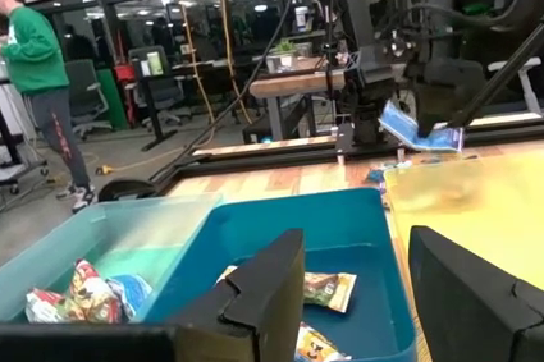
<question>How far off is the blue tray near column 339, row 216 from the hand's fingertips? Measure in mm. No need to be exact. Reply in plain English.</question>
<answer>About 362 millimeters.</answer>
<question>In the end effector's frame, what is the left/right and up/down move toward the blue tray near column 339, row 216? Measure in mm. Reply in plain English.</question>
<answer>It's 9 millimeters to the right and 149 millimeters down in the gripper's frame.</answer>
